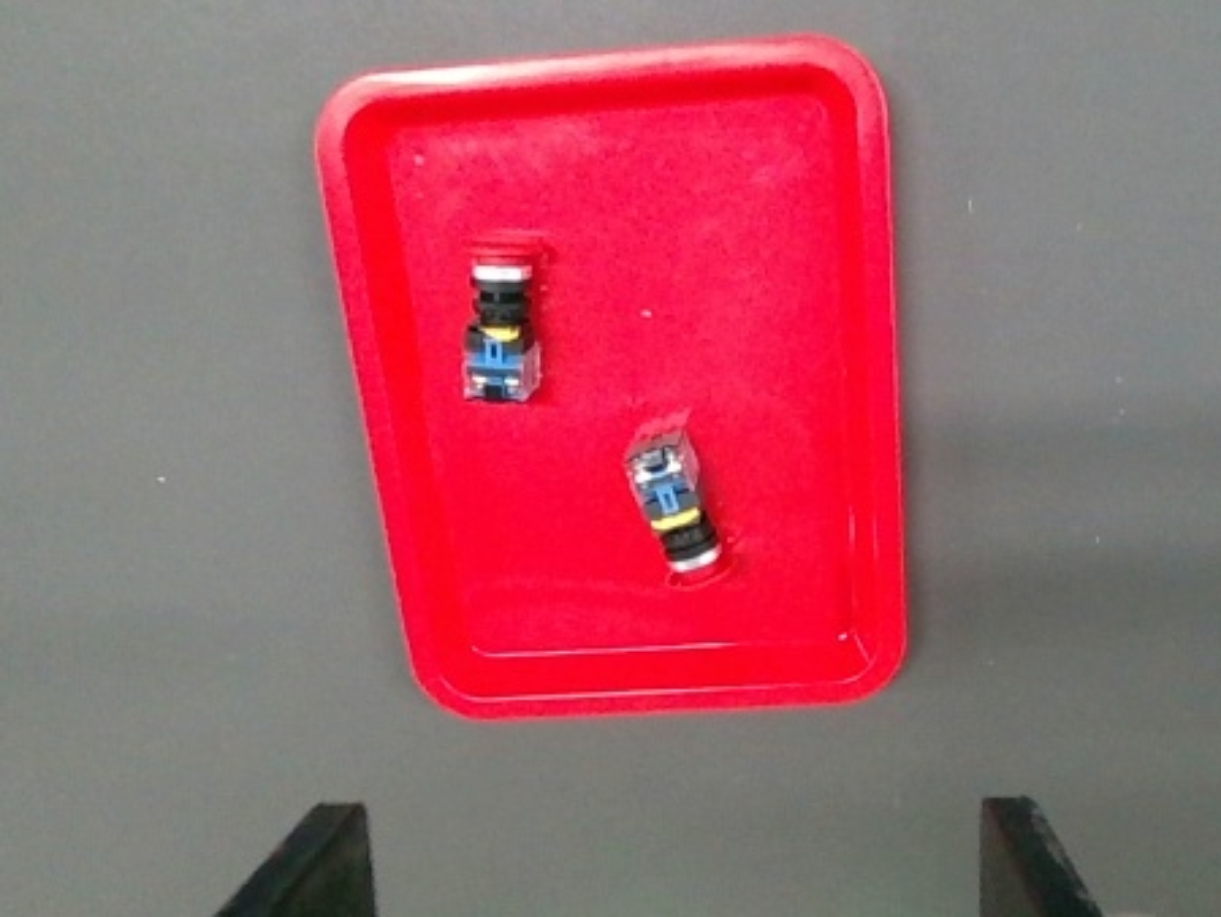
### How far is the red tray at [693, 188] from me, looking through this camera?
51.3 centimetres

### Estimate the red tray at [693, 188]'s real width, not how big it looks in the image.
26.6 centimetres

